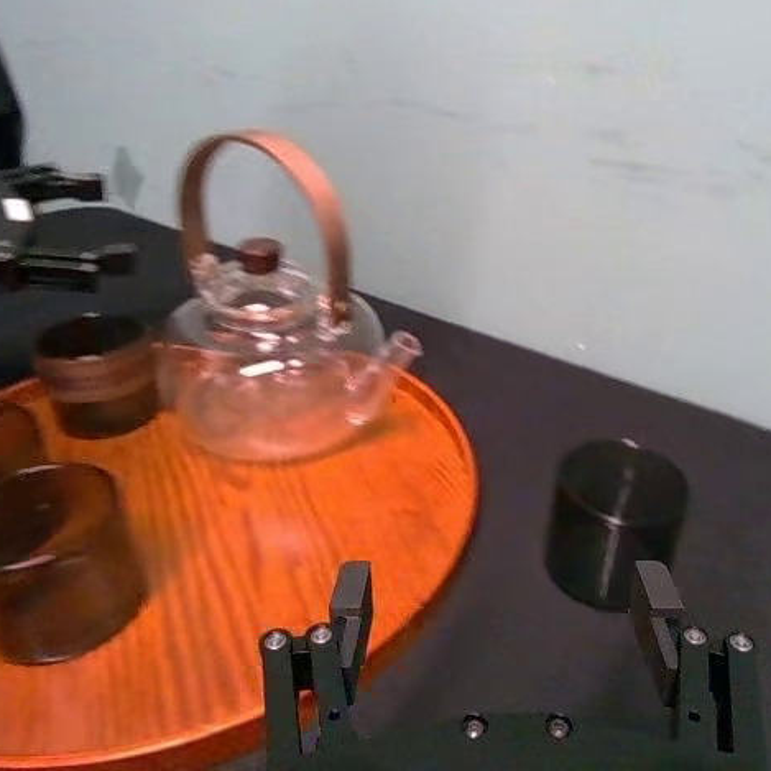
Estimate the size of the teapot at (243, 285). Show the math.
Physical span ≈ 18.6 cm
Edge pixels: (183, 178), (334, 447)
Span in the image = sqrt((334 - 183)^2 + (447 - 178)^2) = 308 px
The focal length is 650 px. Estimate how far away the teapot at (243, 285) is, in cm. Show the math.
Distance from the camera = focal length * physical span / span in the image = 650 * 18.6 / 308 = 39.3 cm
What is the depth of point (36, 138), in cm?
91.8
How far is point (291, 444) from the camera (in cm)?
38.6
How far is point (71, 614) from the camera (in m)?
0.27
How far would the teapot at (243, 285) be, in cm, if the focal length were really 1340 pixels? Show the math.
Distance from the camera = focal length * physical span / span in the image = 1340 * 18.6 / 308 = 80.9 cm
